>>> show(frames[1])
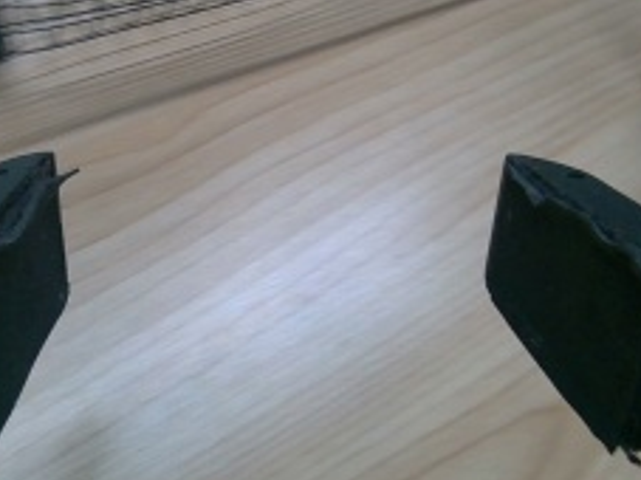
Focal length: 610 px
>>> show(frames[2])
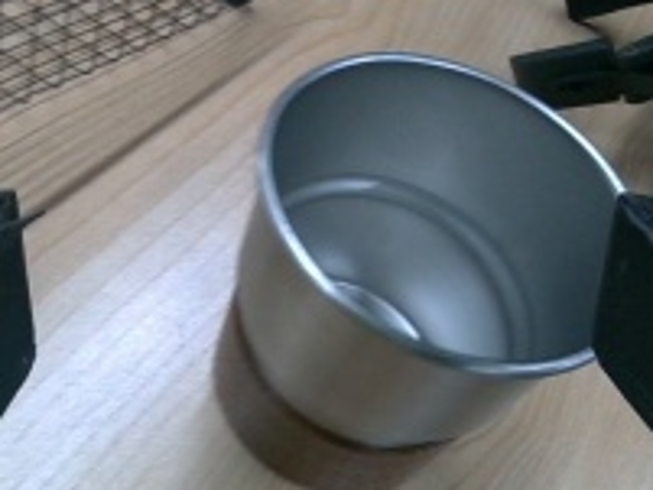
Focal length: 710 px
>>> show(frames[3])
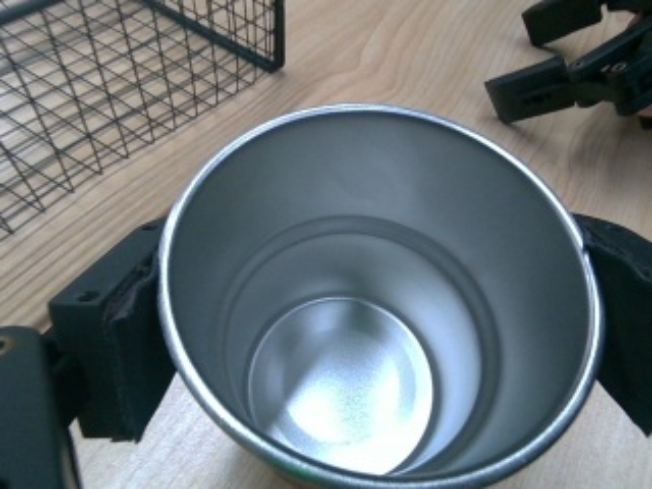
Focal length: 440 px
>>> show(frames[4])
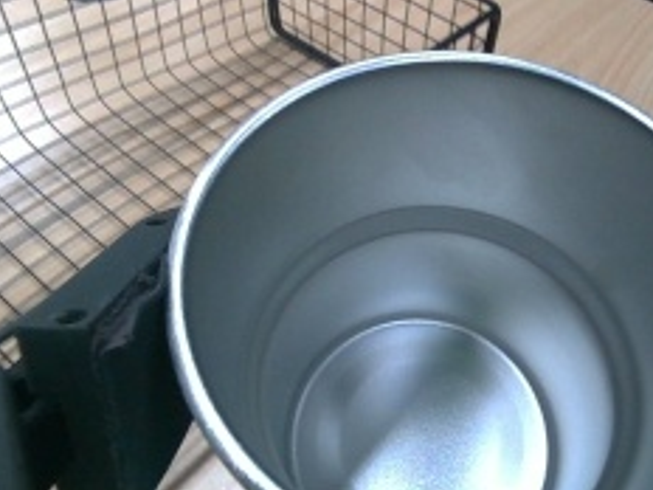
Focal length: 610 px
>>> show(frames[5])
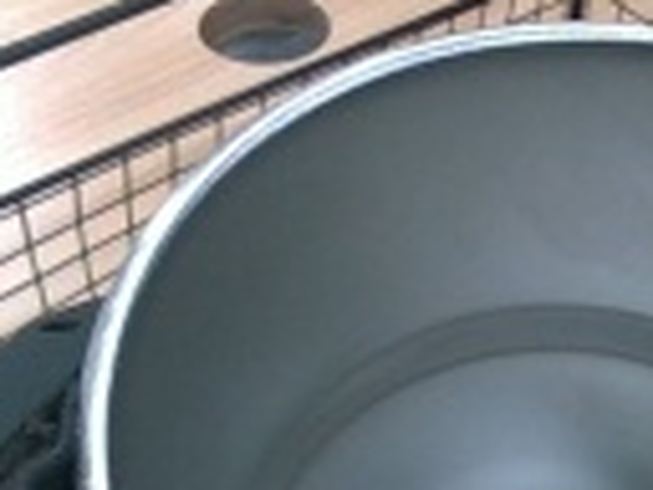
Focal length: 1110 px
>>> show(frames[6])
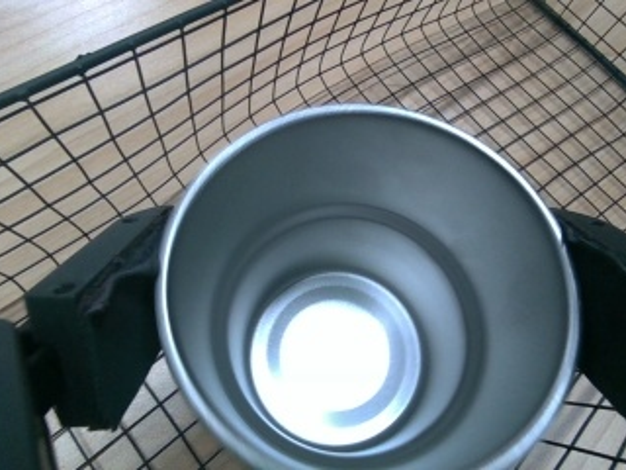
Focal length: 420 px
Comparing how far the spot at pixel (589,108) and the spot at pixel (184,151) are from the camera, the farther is the spot at pixel (589,108).
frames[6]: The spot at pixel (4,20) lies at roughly 0.194 meters from the camera.
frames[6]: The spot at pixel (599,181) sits 0.200 meters from the camera.
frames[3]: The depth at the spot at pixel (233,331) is 0.106 meters.
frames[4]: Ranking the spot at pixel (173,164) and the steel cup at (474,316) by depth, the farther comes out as the spot at pixel (173,164).
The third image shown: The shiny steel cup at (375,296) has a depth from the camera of 0.131 meters.
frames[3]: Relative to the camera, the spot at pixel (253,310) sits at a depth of 0.115 meters.
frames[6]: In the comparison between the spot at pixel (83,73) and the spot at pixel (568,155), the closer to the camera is the spot at pixel (83,73).
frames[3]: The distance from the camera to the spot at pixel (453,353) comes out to 0.114 meters.
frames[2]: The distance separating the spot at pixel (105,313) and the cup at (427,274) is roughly 0.090 meters.
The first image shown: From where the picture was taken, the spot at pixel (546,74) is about 0.250 meters away.
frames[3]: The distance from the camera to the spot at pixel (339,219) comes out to 0.112 meters.
